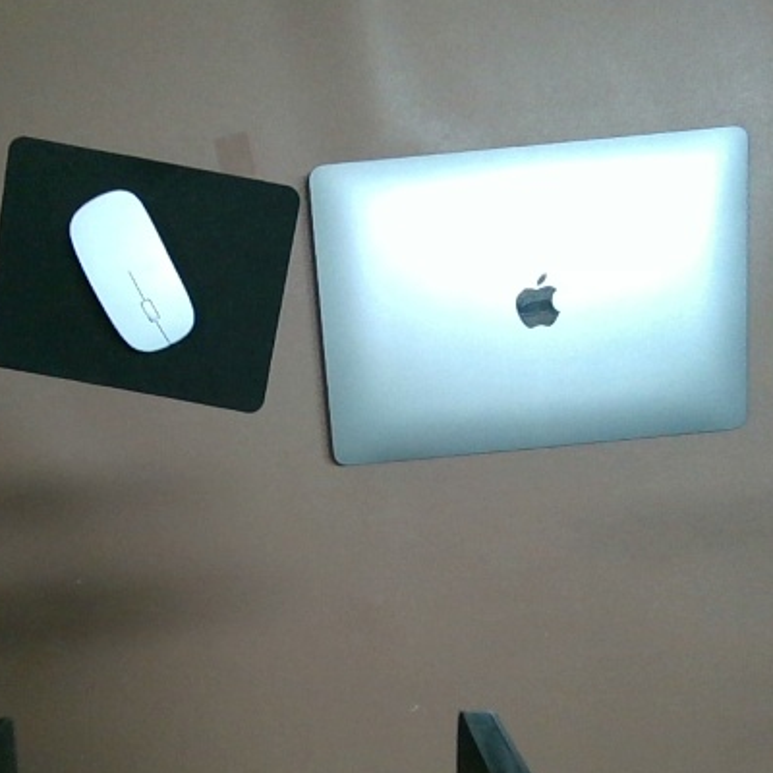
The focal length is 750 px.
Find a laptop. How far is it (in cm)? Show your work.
Position in the image: (545, 294)
Edge pixels: (321, 316), (747, 276)
Size in the image = √((747 − 321)² + (316 − 276)²) = 428 px
True size ≈ 30.2 cm
Distance = focal length × true size / size in the image = 750 × 30.2 / 428 = 52.9 cm
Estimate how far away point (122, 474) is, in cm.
55.8
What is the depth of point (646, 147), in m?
0.512
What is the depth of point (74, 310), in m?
0.537
